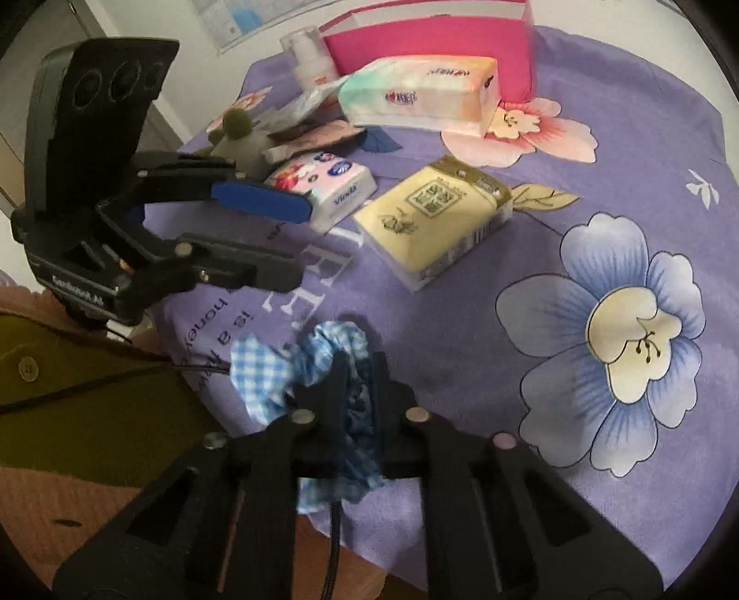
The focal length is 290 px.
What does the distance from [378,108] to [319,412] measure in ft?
0.750

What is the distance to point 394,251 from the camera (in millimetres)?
133

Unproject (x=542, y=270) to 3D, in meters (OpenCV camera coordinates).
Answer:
(0.090, -0.014, 0.127)

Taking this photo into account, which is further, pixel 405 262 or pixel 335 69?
pixel 335 69

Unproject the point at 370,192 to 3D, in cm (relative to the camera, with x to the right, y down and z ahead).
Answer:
(0.1, -7.4, 18.7)

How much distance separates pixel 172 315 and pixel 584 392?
0.915ft

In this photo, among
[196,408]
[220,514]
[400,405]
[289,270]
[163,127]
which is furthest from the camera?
[163,127]

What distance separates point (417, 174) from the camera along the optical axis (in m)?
0.153

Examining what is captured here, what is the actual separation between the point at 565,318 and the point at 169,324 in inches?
10.62

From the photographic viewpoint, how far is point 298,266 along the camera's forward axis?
0.110 metres

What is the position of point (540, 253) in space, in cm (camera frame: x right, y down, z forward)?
(9.2, -2.4, 13.1)

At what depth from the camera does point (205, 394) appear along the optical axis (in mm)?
152

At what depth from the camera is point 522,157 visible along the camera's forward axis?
0.158m

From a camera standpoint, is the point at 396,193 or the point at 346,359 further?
the point at 396,193

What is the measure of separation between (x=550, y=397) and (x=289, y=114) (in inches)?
10.20

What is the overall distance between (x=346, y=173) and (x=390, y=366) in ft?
0.398

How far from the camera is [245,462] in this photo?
6.2 cm

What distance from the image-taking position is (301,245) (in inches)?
7.37

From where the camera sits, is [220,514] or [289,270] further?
[289,270]

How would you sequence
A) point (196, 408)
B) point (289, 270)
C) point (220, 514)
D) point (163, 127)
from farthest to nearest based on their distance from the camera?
point (163, 127), point (196, 408), point (289, 270), point (220, 514)

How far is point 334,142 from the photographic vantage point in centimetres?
19.0

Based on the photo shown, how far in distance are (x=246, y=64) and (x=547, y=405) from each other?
0.964m

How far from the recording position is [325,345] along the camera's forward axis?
0.432 ft
